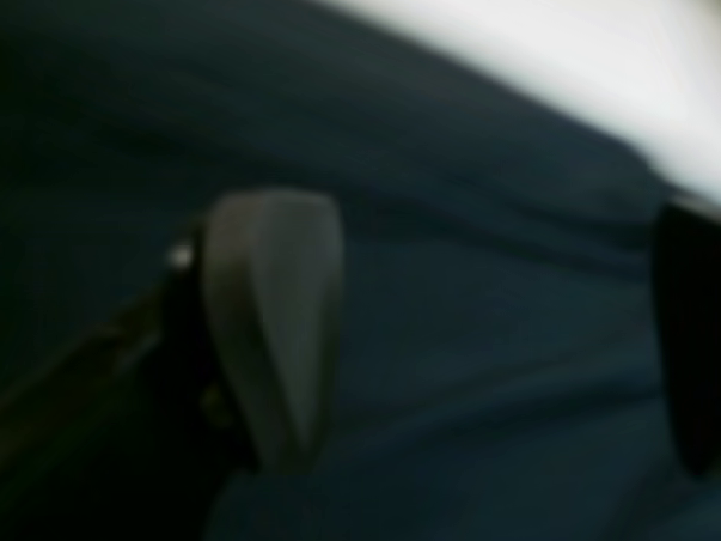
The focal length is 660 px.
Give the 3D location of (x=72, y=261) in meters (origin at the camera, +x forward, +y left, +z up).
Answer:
(0.233, 0.089, 0.002)

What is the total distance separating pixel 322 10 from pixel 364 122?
0.067 meters

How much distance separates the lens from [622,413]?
9.27 inches

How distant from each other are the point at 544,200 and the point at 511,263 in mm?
41

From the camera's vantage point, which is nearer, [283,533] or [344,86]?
[283,533]

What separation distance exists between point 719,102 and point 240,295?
0.377 metres

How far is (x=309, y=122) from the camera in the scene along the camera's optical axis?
0.296m

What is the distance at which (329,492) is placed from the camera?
207 millimetres

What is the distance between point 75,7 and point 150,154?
9.3 cm

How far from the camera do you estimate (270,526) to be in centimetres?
20.5

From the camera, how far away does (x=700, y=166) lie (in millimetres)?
332

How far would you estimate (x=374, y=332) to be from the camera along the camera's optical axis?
0.238 m

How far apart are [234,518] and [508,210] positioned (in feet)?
0.558

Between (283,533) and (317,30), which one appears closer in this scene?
(283,533)

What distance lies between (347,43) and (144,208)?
134 mm

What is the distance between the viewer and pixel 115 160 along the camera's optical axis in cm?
25.1

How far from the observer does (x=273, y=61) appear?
308 mm

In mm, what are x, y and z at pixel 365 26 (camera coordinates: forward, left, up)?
(329, -5, 118)

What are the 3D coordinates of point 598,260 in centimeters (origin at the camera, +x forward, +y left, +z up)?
(28.9, -11.0, 0.5)

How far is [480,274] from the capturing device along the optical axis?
0.899ft
